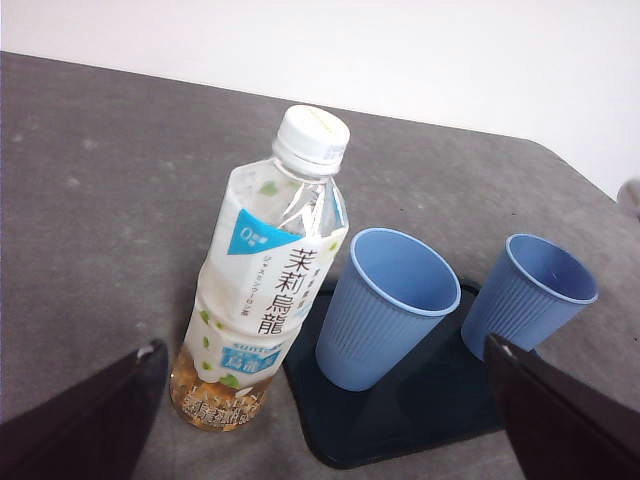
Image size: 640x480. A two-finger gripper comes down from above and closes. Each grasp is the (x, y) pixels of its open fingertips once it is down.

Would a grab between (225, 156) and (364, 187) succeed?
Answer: Yes

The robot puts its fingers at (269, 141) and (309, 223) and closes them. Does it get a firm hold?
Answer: Yes

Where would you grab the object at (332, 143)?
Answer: [[233, 135], [365, 218]]

